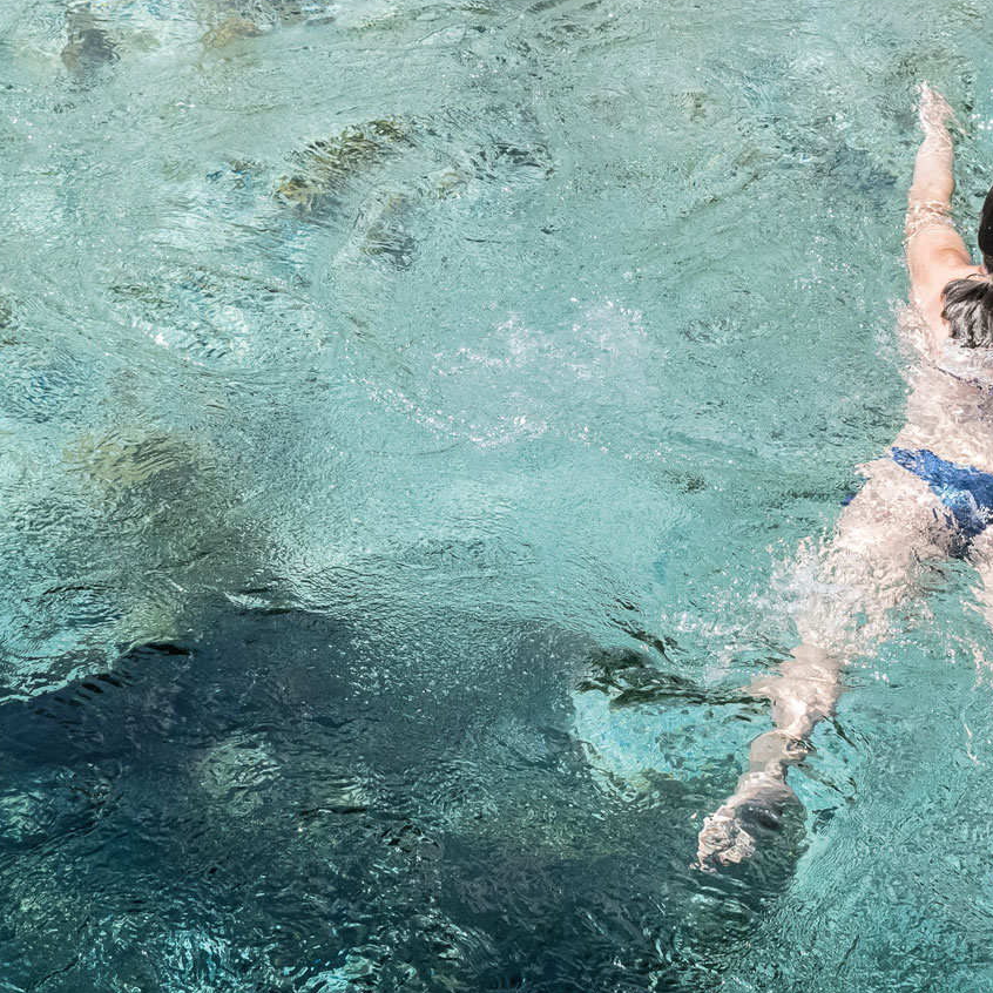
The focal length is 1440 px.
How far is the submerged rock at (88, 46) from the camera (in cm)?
659.8
